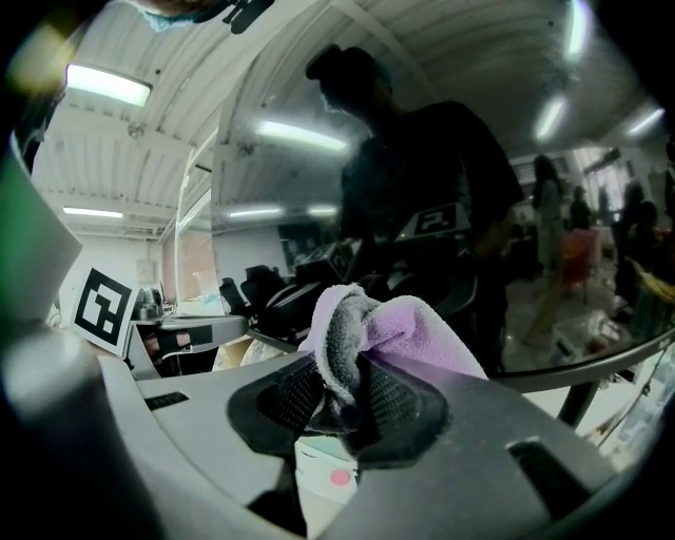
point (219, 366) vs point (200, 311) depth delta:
18.2 cm.
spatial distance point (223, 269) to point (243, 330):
20.2 cm.
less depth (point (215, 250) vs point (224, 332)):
Point (224, 332).
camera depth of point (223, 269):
30.2 cm.
